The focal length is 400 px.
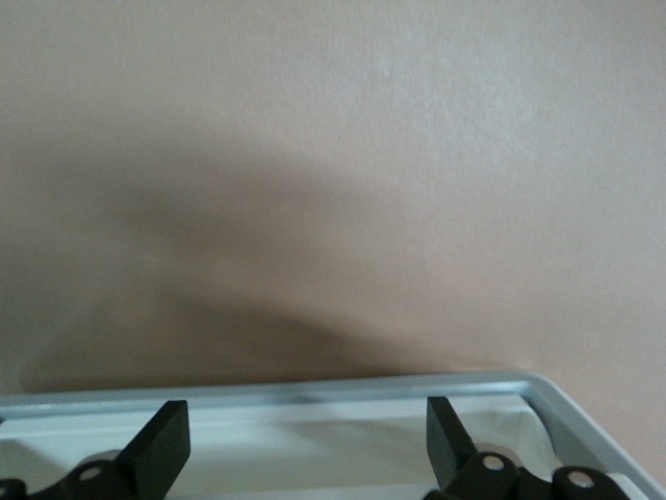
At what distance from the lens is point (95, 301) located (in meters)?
0.192

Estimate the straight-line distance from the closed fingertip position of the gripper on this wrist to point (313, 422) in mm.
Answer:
23

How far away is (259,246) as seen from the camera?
18.6 centimetres

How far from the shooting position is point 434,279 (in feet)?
0.633

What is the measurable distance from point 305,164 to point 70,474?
0.435ft

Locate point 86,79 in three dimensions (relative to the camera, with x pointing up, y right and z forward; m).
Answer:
(0.072, -0.102, 0.164)

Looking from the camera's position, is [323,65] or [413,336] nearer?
[323,65]

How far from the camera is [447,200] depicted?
0.182 metres

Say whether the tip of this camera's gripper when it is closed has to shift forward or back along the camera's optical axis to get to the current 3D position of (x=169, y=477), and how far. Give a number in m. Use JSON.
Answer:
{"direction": "back", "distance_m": 0.033}

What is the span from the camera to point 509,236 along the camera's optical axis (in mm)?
188

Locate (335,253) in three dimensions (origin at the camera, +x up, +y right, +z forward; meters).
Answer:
(0.000, 0.000, 0.188)

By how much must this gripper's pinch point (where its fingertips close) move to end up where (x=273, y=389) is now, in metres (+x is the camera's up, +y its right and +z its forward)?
(-0.003, -0.020, 0.030)

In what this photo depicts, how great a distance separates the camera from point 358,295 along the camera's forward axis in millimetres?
194

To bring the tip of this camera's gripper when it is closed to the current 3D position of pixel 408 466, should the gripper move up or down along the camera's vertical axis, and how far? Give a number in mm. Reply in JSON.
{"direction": "down", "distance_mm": 40}

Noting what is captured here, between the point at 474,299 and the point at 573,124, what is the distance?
89 mm

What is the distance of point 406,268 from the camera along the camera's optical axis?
0.626 ft

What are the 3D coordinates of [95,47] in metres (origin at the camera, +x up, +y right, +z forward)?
(0.083, -0.097, 0.161)

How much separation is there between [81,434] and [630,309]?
0.875ft

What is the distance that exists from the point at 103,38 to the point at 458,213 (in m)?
0.165

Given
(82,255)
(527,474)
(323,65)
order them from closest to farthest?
(527,474), (323,65), (82,255)

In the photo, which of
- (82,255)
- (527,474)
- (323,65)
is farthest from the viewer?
(82,255)

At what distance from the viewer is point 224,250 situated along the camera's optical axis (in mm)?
186

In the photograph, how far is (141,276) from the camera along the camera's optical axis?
18.9 cm

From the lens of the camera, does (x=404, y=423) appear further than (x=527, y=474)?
Yes

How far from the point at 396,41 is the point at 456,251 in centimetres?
9.5

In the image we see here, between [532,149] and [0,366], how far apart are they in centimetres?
27.5
